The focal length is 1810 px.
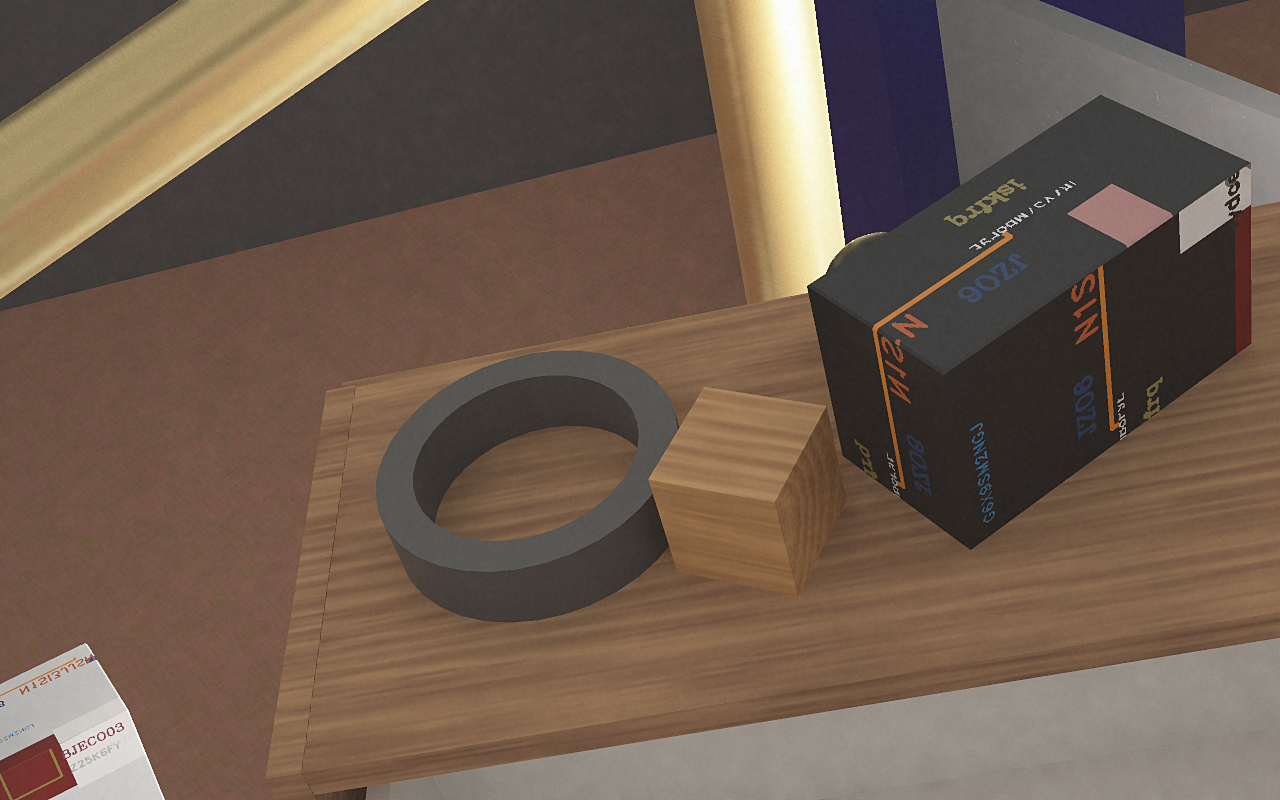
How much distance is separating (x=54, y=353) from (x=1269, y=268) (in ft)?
9.38

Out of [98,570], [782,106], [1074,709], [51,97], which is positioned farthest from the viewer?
[98,570]

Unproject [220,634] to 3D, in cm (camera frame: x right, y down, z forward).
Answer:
(-59.6, 33.3, 257.4)

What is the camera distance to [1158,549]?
1.746 feet

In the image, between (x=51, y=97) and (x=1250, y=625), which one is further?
(x=51, y=97)

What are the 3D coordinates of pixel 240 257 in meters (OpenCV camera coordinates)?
(-0.722, -0.258, 3.276)

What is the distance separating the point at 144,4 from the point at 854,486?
8.606 ft

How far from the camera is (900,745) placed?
619mm

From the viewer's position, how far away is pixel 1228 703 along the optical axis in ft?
2.00

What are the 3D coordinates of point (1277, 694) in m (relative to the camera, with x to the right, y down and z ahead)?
(0.213, 0.098, 0.606)

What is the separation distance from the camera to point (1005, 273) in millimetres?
525

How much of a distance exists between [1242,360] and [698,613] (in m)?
0.19

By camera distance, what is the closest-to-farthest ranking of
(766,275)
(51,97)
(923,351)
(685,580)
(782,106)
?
(923,351)
(685,580)
(51,97)
(782,106)
(766,275)

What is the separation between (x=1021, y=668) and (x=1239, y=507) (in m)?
0.08

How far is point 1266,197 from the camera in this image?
1156mm

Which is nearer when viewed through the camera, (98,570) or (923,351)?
(923,351)

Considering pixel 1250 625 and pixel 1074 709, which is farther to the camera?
pixel 1074 709

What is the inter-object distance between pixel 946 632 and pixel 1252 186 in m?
0.73

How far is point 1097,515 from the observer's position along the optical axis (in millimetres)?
547

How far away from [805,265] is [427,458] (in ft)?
1.40

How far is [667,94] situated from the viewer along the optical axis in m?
3.16

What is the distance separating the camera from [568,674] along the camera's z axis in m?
0.55

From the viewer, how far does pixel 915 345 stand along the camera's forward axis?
0.51 meters
